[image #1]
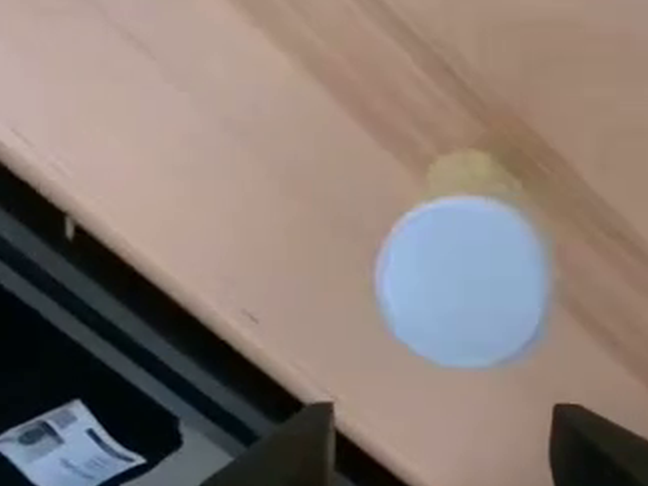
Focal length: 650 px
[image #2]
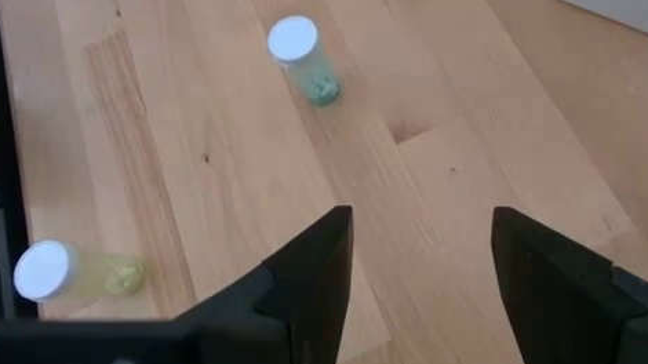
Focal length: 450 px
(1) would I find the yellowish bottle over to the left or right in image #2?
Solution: left
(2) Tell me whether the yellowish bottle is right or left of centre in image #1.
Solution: right
